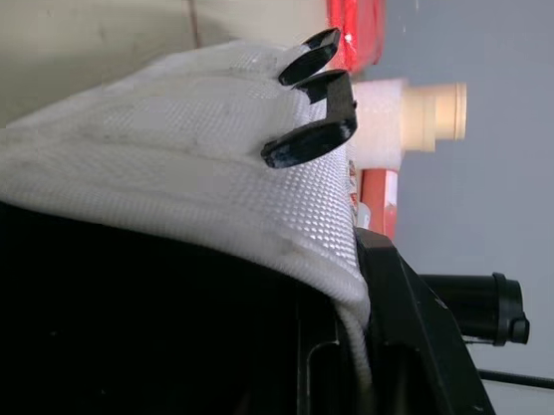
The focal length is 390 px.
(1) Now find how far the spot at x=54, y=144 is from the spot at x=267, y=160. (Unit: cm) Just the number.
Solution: 3.8
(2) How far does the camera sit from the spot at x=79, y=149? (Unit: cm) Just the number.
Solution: 6.8
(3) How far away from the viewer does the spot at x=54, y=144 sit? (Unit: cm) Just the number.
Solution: 7.0
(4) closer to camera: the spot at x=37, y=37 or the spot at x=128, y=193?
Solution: spot at x=128, y=193
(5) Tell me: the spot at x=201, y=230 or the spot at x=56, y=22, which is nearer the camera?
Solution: spot at x=201, y=230
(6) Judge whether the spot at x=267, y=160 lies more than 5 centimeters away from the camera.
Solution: Yes
